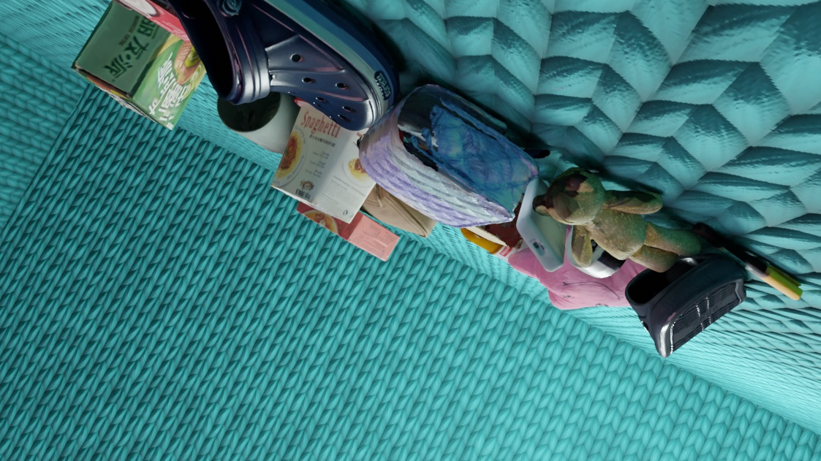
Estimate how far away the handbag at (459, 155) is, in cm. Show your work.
Opposite edges: (373, 125), (515, 216)
Actual size parallel to the image plane ≈ 15.5 cm
Apparent size = √((515 - 373)² + (216 - 125)²) = 169 px
Focal length ≈ 670 px
Depth = focal length × actual size / apparent size = 670 × 15.5 / 169 = 61.4 cm
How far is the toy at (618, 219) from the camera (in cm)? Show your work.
Opposite edges: (537, 197), (698, 253)
Actual size parallel to the image plane ≈ 14.7 cm
Apparent size = √((698 - 537)² + (253 - 197)²) = 170 px
Depth = focal length × actual size / apparent size = 670 × 14.7 / 170 = 57.9 cm
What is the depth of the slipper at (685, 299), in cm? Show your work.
Opposite edges: (644, 326), (735, 260)
Actual size parallel to the image plane ≈ 11.4 cm
Apparent size = √((735 - 644)² + (326 - 260)²) = 112 px
Depth = focal length × actual size / apparent size = 670 × 11.4 / 112 = 68.2 cm
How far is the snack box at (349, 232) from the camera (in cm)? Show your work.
Opposite edges: (299, 202), (390, 256)
Actual size parallel to the image plane ≈ 15.0 cm
Apparent size = √((390 - 299)² + (256 - 202)²) = 106 px
Depth = focal length × actual size / apparent size = 670 × 15.0 / 106 = 94.8 cm
